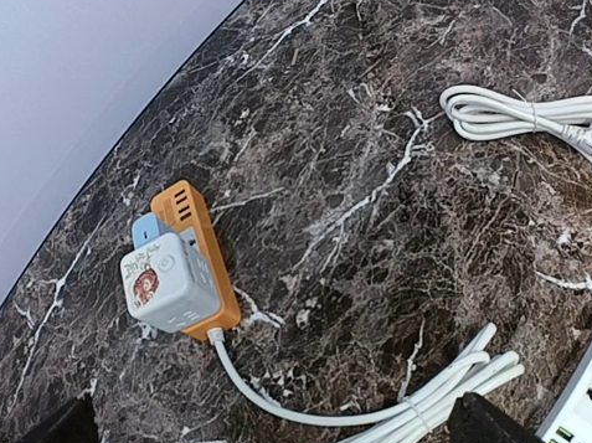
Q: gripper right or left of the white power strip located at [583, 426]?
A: Left
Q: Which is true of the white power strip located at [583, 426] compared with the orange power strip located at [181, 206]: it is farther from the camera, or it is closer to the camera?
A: Closer
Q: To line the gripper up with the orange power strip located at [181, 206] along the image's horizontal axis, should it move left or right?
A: Left
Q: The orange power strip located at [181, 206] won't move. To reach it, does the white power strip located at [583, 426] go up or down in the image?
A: Up
